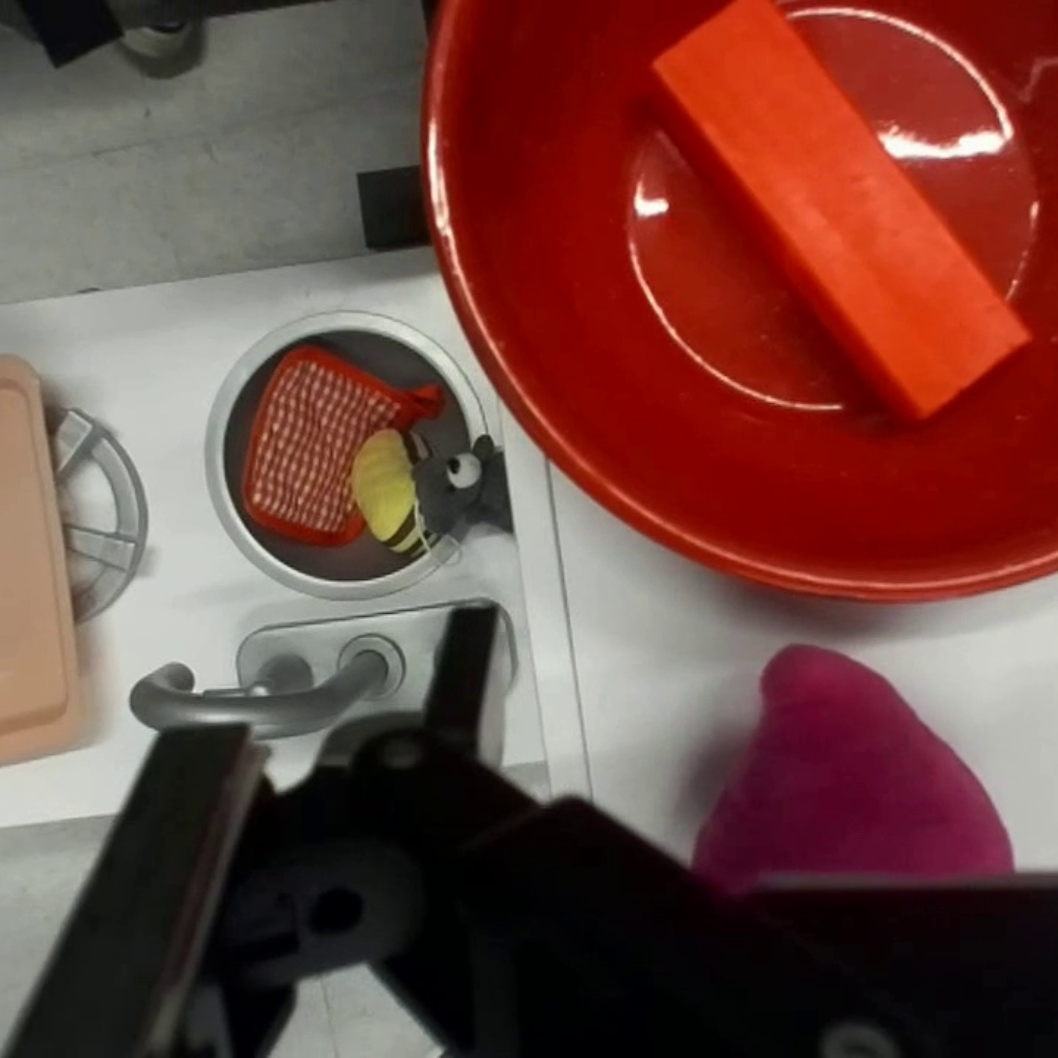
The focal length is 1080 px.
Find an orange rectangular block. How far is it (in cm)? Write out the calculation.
Location: (773, 134)
Opposite edges: (772, 255), (892, 161)
Size in the image = sqrt((892 - 772)**2 + (255 - 161)**2) = 152 px
Real size ~ 3.0 cm
Distance from the camera = focal length * real size / size in the image = 1080 * 3.0 / 152 = 21.3 cm
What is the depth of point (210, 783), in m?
0.11
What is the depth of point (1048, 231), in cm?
23.0
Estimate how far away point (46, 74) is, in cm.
106.6
